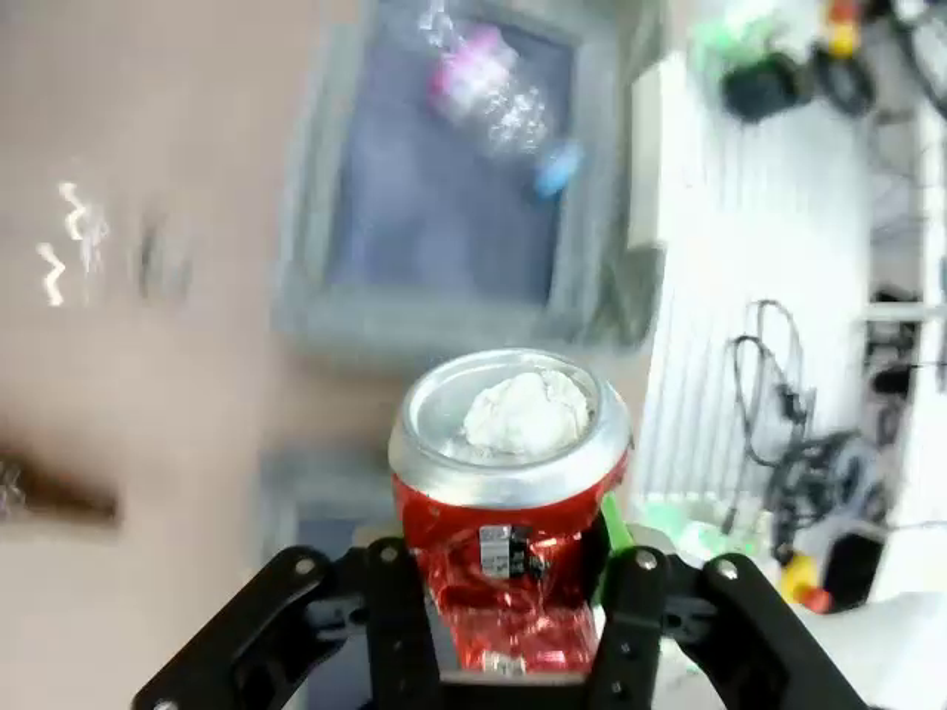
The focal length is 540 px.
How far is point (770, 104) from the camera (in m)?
0.54
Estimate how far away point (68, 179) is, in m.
0.28
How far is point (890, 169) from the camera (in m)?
0.67
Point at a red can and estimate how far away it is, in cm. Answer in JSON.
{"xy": [512, 487], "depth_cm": 10.7}
